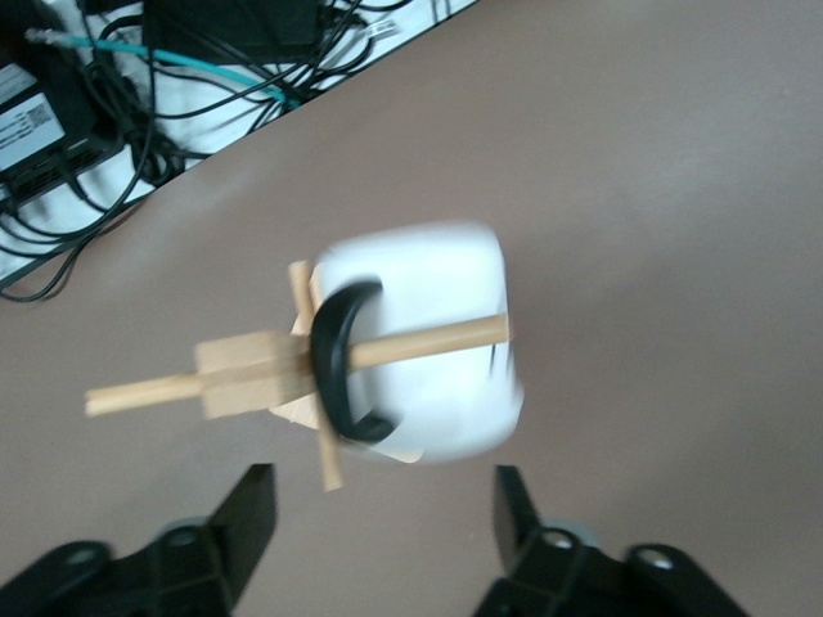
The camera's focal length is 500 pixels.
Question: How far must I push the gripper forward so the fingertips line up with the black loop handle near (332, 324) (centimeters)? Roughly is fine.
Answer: The black loop handle near (332, 324): 2 cm.

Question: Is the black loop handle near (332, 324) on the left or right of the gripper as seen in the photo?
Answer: Pretty sure it's left.

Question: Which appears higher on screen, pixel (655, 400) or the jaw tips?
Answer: Pixel (655, 400) is higher in the shot.

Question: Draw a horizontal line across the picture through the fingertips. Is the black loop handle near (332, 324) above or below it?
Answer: The black loop handle near (332, 324) appears above the fingertips in the picture.

